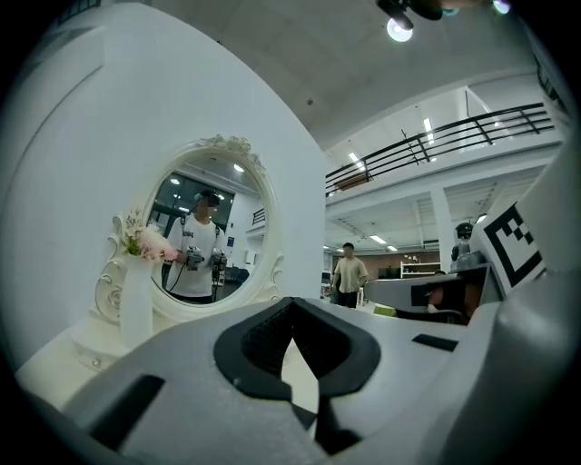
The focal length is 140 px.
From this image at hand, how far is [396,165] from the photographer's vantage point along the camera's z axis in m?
2.443

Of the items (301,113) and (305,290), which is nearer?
(305,290)

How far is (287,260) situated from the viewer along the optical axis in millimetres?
610

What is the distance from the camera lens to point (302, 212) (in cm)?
72.9

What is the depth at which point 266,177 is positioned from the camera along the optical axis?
56.4cm

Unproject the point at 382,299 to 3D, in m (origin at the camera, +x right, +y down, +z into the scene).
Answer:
(0.099, 0.074, 0.122)

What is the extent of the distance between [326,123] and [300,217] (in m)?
4.607

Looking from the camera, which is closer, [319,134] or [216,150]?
[216,150]

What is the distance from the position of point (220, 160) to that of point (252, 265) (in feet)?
1.441

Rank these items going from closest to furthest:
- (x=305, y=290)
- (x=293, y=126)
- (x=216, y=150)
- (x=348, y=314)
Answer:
(x=348, y=314) < (x=216, y=150) < (x=305, y=290) < (x=293, y=126)

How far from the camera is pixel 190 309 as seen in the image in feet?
1.086

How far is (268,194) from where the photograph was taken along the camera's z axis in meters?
0.570

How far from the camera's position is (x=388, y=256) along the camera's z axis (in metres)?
5.856

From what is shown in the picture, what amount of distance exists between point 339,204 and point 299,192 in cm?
254.5

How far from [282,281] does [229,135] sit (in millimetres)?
656

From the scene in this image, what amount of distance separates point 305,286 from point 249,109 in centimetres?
97.7

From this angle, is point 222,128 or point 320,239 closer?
point 222,128

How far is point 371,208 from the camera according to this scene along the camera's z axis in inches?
98.50

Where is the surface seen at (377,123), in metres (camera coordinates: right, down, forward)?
(2.533, -3.132, 3.023)

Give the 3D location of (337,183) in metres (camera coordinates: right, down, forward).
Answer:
(1.206, -1.213, 3.369)

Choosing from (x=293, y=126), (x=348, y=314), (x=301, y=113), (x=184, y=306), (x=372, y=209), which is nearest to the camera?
(x=348, y=314)

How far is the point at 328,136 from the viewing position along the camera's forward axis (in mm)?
3769

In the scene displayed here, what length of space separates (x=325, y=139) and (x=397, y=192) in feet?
9.890
